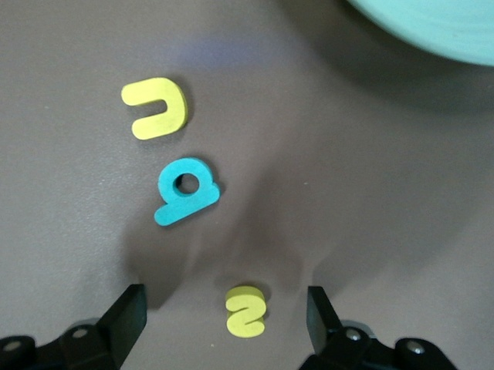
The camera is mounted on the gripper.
> You're trying to reach the blue plate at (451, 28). Move left or right? Answer in JSON.
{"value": "right"}
> vertical offset of the blue plate from the tool axis in the gripper's frame, in metres? Answer in JSON. Count up as positive.
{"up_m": 0.127}
